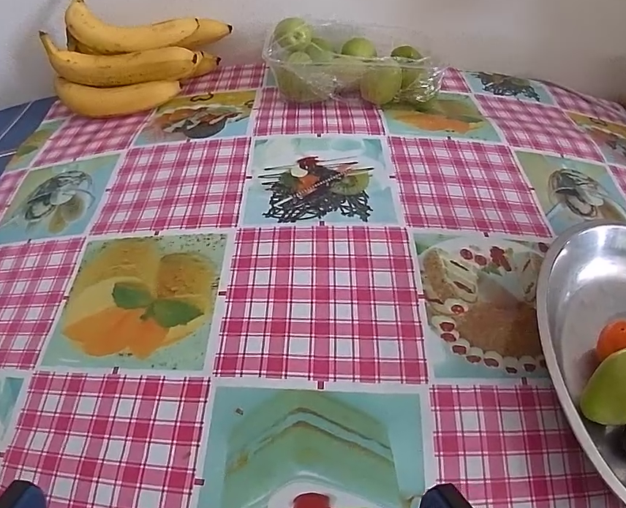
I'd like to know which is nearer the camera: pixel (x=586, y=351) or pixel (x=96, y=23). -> pixel (x=586, y=351)
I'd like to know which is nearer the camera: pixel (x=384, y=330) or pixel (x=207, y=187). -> pixel (x=384, y=330)
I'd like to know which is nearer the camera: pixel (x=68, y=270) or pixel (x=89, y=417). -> pixel (x=89, y=417)
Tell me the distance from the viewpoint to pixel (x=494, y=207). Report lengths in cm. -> 34.0 centimeters
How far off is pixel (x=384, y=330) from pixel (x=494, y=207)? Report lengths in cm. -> 15.6 centimeters
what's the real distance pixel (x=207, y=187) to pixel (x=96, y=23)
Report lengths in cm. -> 28.1 centimeters
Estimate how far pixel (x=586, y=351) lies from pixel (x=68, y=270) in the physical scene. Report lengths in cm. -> 36.6 centimeters
